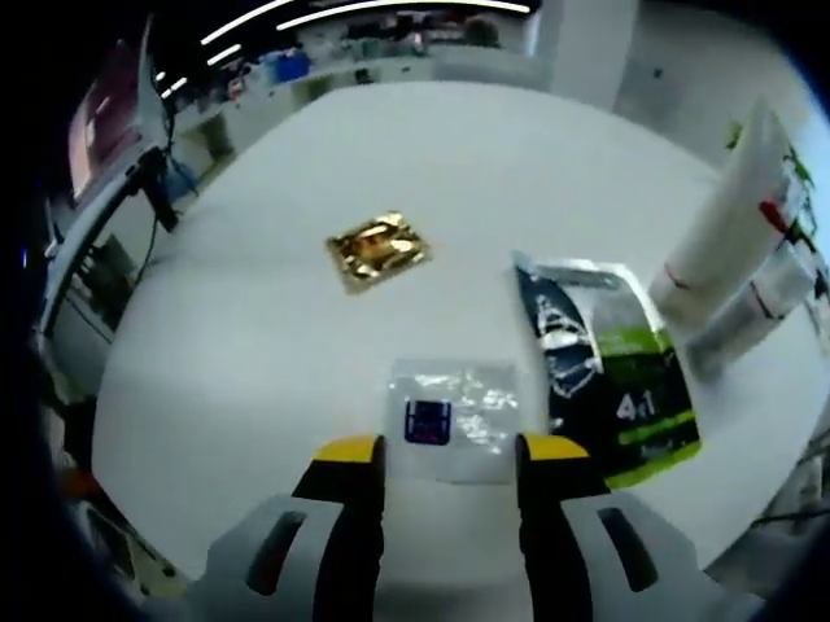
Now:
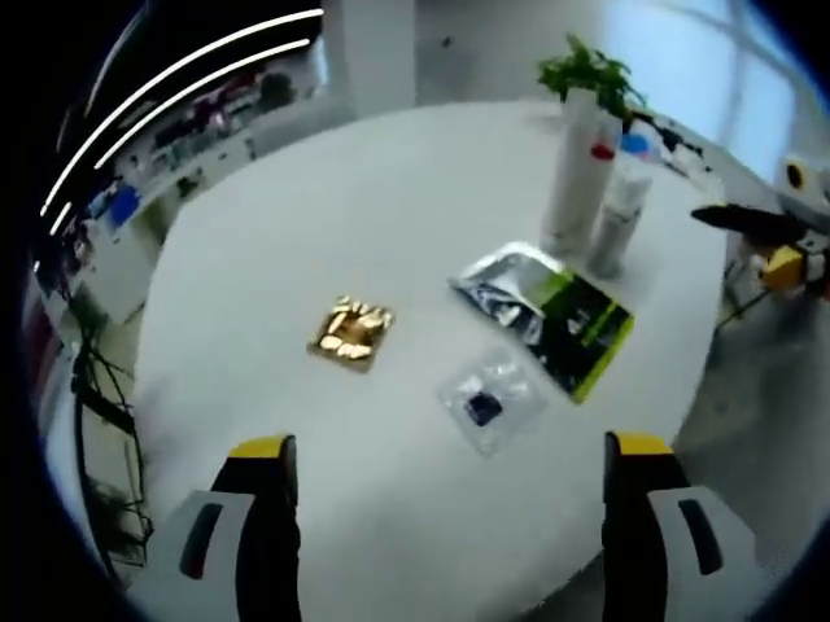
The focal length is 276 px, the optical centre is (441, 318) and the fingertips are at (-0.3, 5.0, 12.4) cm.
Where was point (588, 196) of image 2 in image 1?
[737, 258]
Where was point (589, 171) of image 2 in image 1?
[750, 229]
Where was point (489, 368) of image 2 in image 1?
[477, 383]
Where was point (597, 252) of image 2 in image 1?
[711, 336]
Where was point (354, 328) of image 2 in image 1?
[381, 246]
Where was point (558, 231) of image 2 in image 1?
[683, 279]
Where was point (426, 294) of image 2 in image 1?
[480, 259]
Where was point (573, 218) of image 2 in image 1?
[710, 274]
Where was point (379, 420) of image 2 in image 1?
[324, 347]
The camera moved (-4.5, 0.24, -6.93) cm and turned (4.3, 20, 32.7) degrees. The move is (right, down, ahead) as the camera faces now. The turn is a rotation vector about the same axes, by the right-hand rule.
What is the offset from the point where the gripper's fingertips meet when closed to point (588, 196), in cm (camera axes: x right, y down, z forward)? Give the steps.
Match in image 1: (737, 258)
Lens distortion: too large to triangulate
Estimated depth ~ 23.9 cm
Right of the camera ~ 15.4 cm
Down from the camera ~ -12.9 cm
Offset = (right, down, depth) - fingertips = (15.4, -12.9, 23.9) - (-0.3, 5.0, 12.4) = (15.7, -17.9, 11.5) cm
Between the fingers? no
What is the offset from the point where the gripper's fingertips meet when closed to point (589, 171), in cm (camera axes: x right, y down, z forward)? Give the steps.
Match in image 1: (750, 229)
Lens distortion: too large to triangulate
Estimated depth ~ 21.7 cm
Right of the camera ~ 14.7 cm
Down from the camera ~ -14.7 cm
Offset = (right, down, depth) - fingertips = (14.7, -14.7, 21.7) - (-0.3, 5.0, 12.4) = (15.0, -19.7, 9.3) cm
Between the fingers? no
